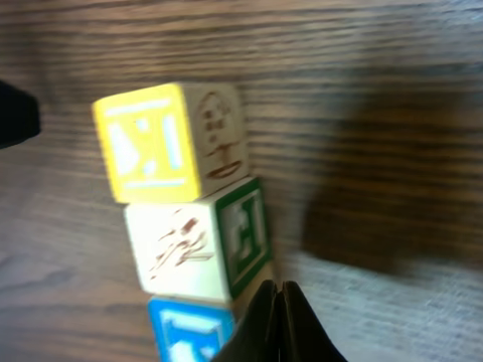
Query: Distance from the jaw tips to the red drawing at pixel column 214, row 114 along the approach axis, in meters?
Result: 0.018 meters
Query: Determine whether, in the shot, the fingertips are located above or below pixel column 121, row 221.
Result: below
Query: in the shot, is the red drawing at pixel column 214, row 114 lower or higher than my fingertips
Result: higher
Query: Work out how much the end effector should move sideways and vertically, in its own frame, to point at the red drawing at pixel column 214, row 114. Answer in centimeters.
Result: 1.7 centimeters left, then 5.0 centimeters up
